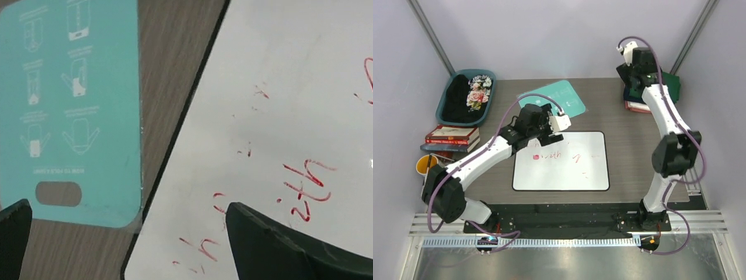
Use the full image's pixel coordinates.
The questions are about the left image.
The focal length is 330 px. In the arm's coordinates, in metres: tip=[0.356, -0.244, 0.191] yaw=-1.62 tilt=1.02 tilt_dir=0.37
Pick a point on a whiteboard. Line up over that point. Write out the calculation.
Whiteboard: pixel (304, 90)
Where the gripper would land: (239, 189)
Error right in the picture ≈ 0.054 m
Error up in the picture ≈ 0.082 m
Picture right, in the arm's axes = (cos(yaw), sin(yaw)) = (cos(-1.62), sin(-1.62)) = (-0.049, -0.999)
Picture up, in the arm's axes = (-sin(yaw), cos(yaw)) = (0.999, -0.049)
Move = error right · picture right + error up · picture up = 0.054 · (-0.049, -0.999) + 0.082 · (0.999, -0.049) = (0.079, -0.058) m
Target = tip + move = (0.356, -0.244) + (0.079, -0.058) = (0.435, -0.302) m
Distance to move = √(0.079² + (-0.058)²) = 0.098 m
Lined up already (within 0.02 m)? 0.098 ≥ 0.02, so no
